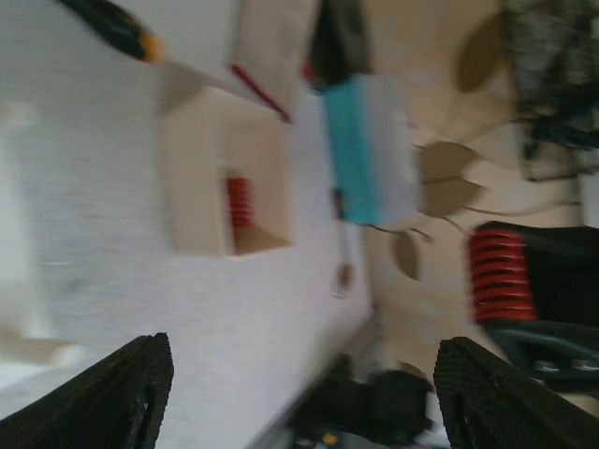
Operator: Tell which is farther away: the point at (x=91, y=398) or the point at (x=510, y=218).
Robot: The point at (x=510, y=218).
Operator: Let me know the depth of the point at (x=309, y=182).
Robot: Approx. 59.6 centimetres.
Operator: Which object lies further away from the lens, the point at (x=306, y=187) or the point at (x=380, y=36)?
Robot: The point at (x=380, y=36).
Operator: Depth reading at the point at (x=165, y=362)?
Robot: Approx. 9.4 centimetres.
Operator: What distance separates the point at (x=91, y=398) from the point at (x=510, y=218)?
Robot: Approx. 74.7 centimetres.
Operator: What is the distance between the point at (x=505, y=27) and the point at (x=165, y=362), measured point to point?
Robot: Approx. 73.8 centimetres.
